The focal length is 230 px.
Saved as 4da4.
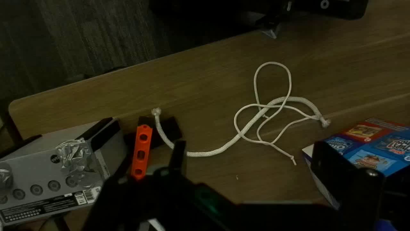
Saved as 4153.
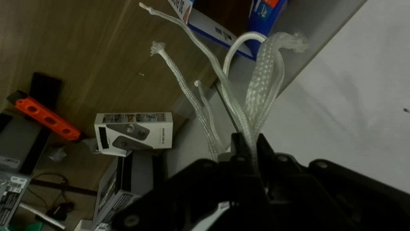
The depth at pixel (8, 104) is 66.4 centimeters.
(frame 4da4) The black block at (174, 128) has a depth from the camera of 67.4 centimeters.
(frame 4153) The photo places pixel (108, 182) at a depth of 80.4 centimeters.
